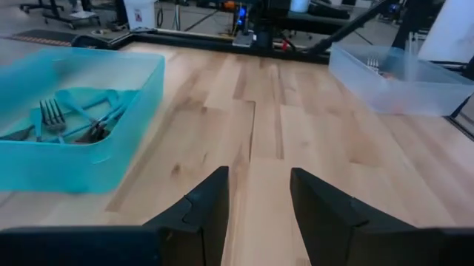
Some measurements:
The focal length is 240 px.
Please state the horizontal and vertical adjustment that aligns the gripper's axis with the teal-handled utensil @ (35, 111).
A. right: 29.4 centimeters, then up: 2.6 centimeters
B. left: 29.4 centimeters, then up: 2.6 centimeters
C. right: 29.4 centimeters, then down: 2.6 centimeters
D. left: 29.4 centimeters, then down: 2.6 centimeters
D. left: 29.4 centimeters, then down: 2.6 centimeters
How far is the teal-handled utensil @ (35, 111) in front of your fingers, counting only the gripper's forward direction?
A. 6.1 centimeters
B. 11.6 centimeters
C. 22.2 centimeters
C. 22.2 centimeters
